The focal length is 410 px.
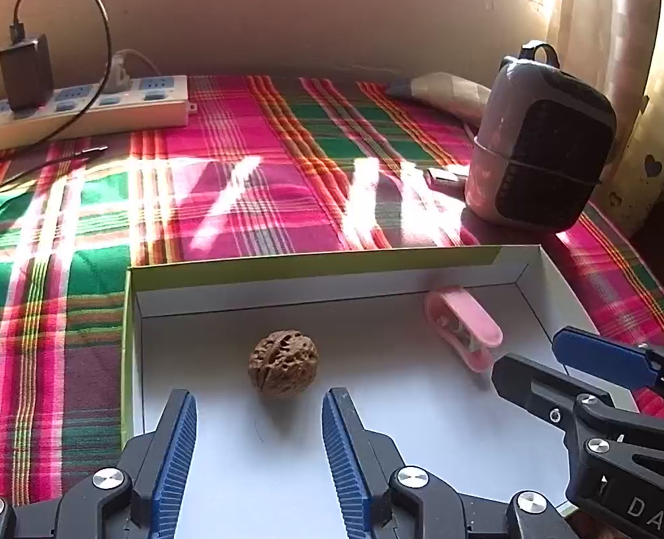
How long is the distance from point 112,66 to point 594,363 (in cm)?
42.0

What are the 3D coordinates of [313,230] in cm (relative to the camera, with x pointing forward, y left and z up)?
(25.7, 1.1, 2.4)

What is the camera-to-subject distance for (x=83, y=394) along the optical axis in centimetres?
14.9

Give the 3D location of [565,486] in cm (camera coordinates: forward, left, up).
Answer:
(16.6, -12.8, -10.7)

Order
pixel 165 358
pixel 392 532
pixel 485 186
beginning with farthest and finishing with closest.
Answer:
pixel 485 186 > pixel 165 358 > pixel 392 532

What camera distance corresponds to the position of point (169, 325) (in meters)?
0.182

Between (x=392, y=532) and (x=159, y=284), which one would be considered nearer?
(x=392, y=532)

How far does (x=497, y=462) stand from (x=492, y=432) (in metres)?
0.016

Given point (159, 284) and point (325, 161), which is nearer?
point (159, 284)

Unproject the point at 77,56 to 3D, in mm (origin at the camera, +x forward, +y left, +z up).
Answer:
(370, 288, 266)

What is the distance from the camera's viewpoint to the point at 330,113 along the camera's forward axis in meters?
0.400

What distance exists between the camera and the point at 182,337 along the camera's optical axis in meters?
0.180

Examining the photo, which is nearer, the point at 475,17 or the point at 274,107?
the point at 274,107

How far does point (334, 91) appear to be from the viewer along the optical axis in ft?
1.486

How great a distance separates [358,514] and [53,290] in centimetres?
19.1

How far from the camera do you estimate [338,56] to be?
49.5cm

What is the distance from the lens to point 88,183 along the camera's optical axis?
248 millimetres

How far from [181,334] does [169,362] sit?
0.016 m

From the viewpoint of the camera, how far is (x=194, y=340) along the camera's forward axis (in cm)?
18.1

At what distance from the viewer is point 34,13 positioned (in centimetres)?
30.9

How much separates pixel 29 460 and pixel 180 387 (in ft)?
0.251

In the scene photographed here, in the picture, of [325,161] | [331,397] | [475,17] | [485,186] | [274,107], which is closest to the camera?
[331,397]

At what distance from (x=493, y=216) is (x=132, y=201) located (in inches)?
10.25
